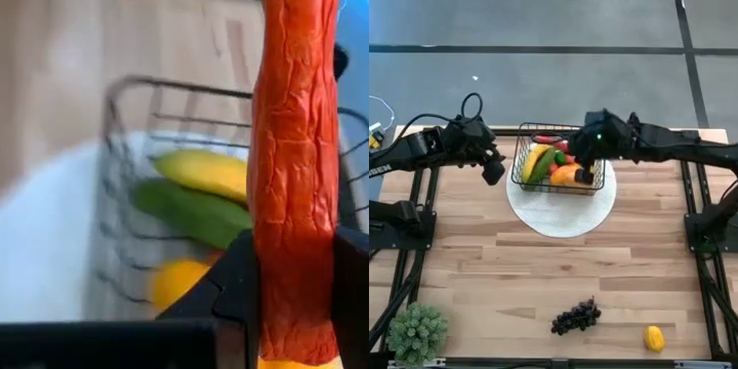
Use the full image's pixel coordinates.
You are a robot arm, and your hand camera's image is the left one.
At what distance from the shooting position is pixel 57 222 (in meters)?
0.356

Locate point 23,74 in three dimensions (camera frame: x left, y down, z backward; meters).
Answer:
(0.164, -0.115, -0.418)

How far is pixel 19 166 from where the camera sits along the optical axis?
0.374 meters

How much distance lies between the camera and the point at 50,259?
13.42 inches

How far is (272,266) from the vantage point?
8.2cm

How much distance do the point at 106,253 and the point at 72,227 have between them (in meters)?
0.039

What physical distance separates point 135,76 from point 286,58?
1.251 feet

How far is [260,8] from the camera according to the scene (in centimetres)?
53.5

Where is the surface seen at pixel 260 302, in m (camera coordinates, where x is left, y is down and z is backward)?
(-0.014, 0.022, -0.069)

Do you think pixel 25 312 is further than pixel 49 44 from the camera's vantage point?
No

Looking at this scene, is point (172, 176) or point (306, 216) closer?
point (306, 216)

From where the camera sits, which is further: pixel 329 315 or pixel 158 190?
pixel 158 190

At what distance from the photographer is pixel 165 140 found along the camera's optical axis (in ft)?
1.344

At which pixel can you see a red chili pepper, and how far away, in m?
(297, 156), 0.080 m

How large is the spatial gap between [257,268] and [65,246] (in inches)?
11.55

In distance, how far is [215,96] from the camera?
1.477 ft

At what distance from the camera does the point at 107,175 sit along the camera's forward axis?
0.382 m
